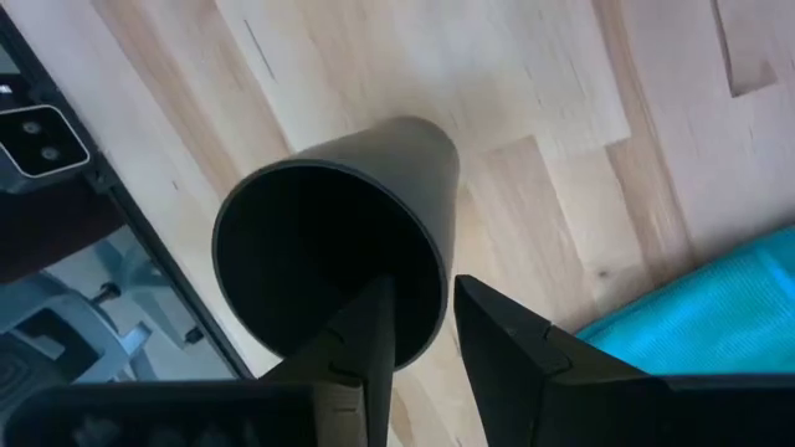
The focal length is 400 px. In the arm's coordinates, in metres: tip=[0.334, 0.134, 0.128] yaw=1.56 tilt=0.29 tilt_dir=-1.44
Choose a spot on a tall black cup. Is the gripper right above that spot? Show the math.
Tall black cup: pixel (329, 248)
Where the gripper would land: (482, 167)
Offset right in the image ≈ -0.056 m
Offset up in the image ≈ -0.021 m
Image right, in the arm's axes = (cos(yaw), sin(yaw)) = (cos(1.56), sin(1.56)) = (0.011, 1.000)
Image up, in the arm's axes = (-sin(yaw), cos(yaw)) = (-1.000, 0.011)
Move = offset right · image right + offset up · image up = -0.056 · (0.011, 1.000) + (-0.021) · (-1.000, 0.011) = (0.020, -0.056) m
Goal = tip + move = (0.334, 0.134) + (0.020, -0.056) = (0.354, 0.078) m
Distance to move = √(0.020² + (-0.056)²) = 0.059 m
Lined up (within 0.02 m)? 0.059 ≥ 0.02, so no
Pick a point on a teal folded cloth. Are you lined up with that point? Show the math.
Teal folded cloth: pixel (708, 311)
Where the gripper would land: (482, 167)
Offset right in the image ≈ 0.126 m
Offset up in the image ≈ -0.065 m
Image right, in the arm's axes = (cos(yaw), sin(yaw)) = (cos(1.56), sin(1.56)) = (0.011, 1.000)
Image up, in the arm's axes = (-sin(yaw), cos(yaw)) = (-1.000, 0.011)
Move = offset right · image right + offset up · image up = 0.126 · (0.011, 1.000) + (-0.065) · (-1.000, 0.011) = (0.066, 0.125) m
Goal = tip + move = (0.334, 0.134) + (0.066, 0.125) = (0.400, 0.259) m
Distance to move = √(0.066² + 0.125²) = 0.141 m
Lined up (within 0.02 m)? 0.141 ≥ 0.02, so no
